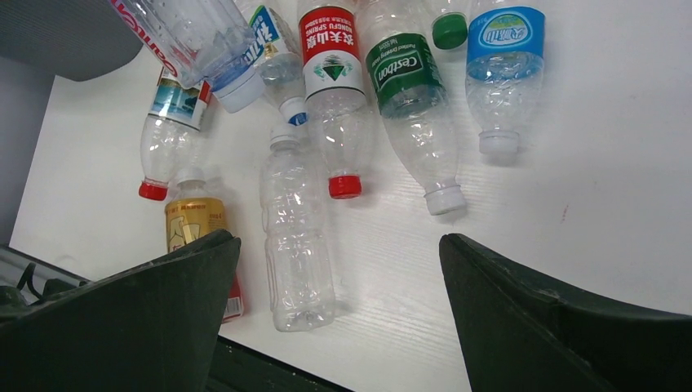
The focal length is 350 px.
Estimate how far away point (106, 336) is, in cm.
6.8
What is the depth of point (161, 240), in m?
0.47
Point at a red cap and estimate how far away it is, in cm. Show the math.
Position in the image: (344, 184)
Opposite edges: (329, 189), (361, 185)
Size in pixels = sqrt((361 - 329)^2 + (189 - 185)^2) = 32 px
Physical size ≈ 3.2 cm
Distance = focal length * physical size / size in pixels = 350 * 3.2 / 32 = 35.0 cm
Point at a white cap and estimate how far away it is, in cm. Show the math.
Position in the image: (445, 200)
Opposite edges: (428, 206), (463, 195)
Size in pixels = sqrt((463 - 428)^2 + (206 - 195)^2) = 37 px
Physical size ≈ 3.1 cm
Distance = focal length * physical size / size in pixels = 350 * 3.1 / 37 = 29.3 cm
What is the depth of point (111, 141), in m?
0.54
